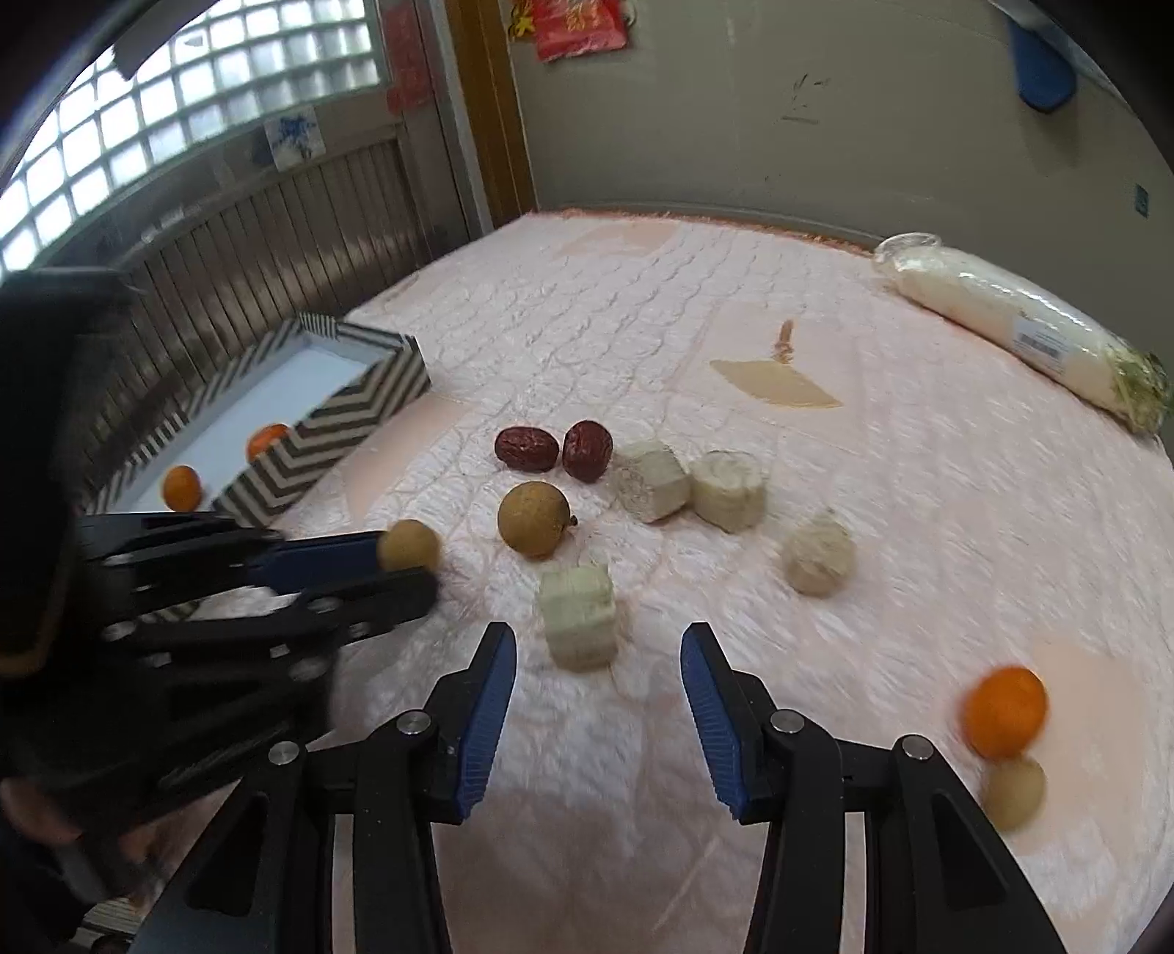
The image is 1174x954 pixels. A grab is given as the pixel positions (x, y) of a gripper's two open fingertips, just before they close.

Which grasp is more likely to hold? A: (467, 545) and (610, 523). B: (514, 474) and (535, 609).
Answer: A

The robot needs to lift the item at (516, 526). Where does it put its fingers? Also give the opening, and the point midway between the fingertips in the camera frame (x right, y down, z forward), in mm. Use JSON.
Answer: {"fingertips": [[477, 550], [599, 509]], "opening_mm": 49, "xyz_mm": [-20, 3, 171]}

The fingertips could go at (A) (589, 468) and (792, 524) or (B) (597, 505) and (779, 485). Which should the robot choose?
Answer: B

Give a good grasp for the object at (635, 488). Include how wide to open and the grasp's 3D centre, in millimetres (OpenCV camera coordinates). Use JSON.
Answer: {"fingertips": [[677, 451], [696, 544]], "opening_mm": 48, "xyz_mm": [38, -11, 173]}

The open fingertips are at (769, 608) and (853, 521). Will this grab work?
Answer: Yes

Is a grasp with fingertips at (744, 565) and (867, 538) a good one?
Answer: Yes

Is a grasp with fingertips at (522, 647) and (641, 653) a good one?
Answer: Yes

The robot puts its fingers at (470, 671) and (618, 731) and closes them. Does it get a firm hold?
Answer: No

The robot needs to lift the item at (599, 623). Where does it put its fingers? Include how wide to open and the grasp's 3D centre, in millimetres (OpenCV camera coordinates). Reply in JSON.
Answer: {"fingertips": [[517, 636], [651, 622]], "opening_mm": 43, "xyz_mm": [-2, 34, 141]}

